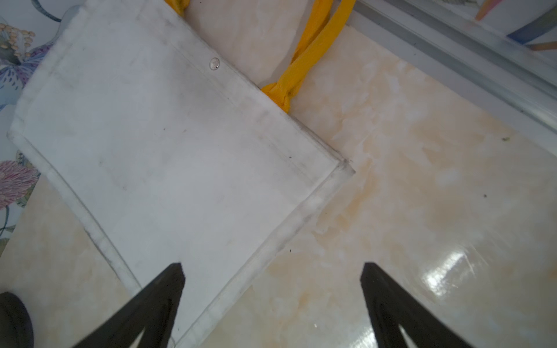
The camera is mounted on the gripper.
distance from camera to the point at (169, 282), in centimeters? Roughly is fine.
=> 9 cm
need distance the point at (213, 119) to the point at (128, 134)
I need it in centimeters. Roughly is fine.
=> 11 cm
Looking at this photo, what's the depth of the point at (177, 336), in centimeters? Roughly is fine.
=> 20 cm
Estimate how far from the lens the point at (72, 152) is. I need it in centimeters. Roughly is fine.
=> 24 cm
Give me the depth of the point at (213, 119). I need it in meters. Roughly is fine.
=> 0.19 m
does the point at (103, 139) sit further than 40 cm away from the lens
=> no
